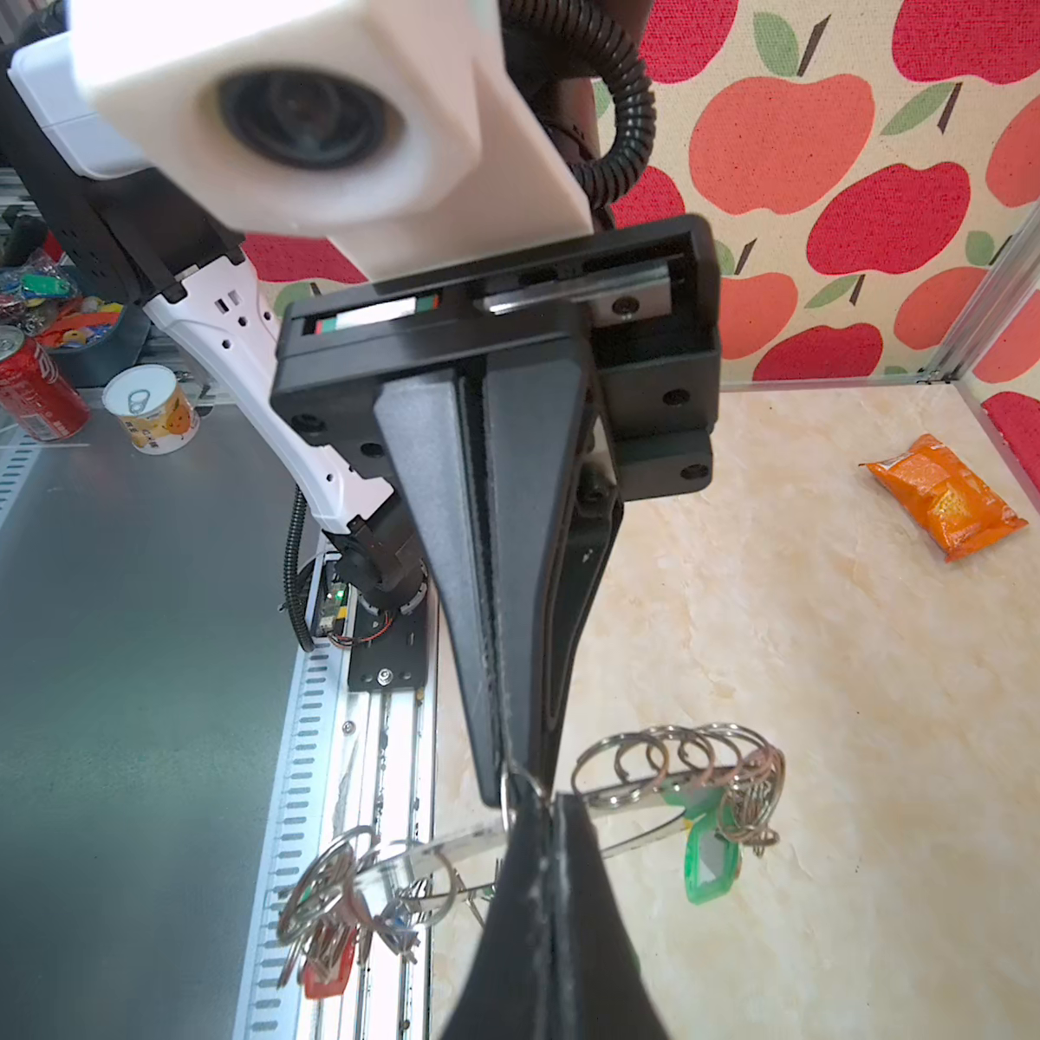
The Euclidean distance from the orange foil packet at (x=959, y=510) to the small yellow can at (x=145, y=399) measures 90 cm.
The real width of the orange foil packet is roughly 8 cm.
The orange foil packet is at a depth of 63 cm.
